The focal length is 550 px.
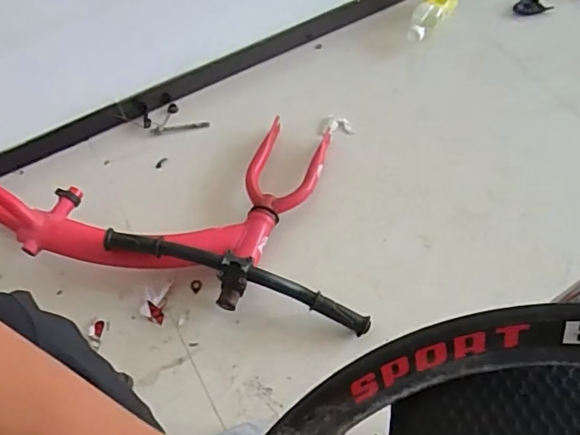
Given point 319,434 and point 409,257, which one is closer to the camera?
point 319,434

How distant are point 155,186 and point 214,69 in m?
0.264

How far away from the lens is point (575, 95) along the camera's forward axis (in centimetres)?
103.3

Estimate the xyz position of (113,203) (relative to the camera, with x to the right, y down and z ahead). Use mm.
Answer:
(-327, -24, 1019)

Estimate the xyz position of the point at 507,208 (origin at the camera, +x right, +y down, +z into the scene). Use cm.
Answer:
(35.7, -1.4, 91.7)

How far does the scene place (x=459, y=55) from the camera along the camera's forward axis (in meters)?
1.094

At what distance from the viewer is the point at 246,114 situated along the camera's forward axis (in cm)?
107.8

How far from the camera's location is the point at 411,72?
1.098m

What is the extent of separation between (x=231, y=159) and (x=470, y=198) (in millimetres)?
422

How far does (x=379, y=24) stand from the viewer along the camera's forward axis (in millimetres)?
1204

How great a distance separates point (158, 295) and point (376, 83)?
0.578 m

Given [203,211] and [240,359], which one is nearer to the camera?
[240,359]

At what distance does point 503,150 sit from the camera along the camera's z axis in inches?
38.98

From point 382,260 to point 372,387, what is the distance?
0.551 meters

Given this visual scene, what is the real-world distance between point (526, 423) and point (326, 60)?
95.7 cm

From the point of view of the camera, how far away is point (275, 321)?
84.2 centimetres

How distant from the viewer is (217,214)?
1.000 metres

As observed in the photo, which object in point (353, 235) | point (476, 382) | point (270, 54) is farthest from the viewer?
point (270, 54)

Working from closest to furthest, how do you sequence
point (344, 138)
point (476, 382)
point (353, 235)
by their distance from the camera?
point (476, 382) → point (353, 235) → point (344, 138)

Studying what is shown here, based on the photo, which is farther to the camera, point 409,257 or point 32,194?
point 32,194

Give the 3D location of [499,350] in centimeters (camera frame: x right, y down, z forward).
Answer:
(11.4, 7.3, 30.0)

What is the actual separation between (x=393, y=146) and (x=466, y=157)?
129mm

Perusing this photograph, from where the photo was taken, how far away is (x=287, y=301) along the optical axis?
84.5 cm
